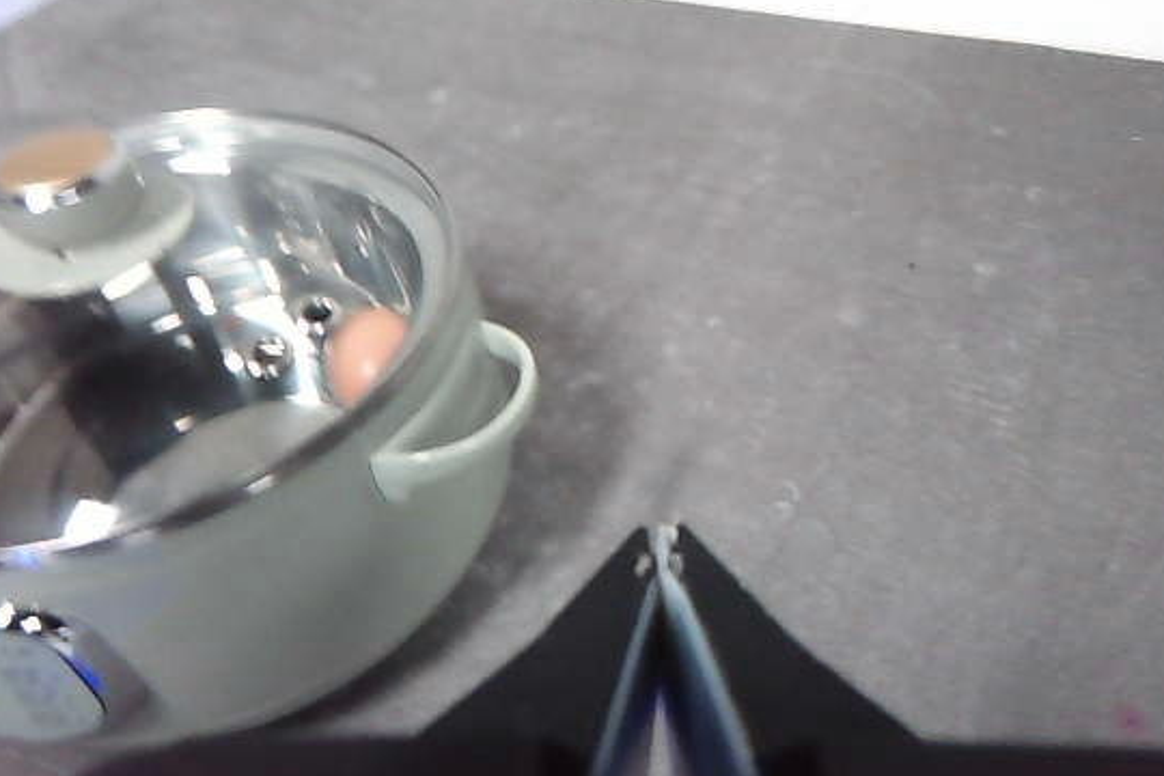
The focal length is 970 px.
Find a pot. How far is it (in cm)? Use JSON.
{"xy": [238, 499], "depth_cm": 28.5}
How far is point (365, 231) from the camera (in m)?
0.418
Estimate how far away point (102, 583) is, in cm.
27.8
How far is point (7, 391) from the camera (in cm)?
38.5
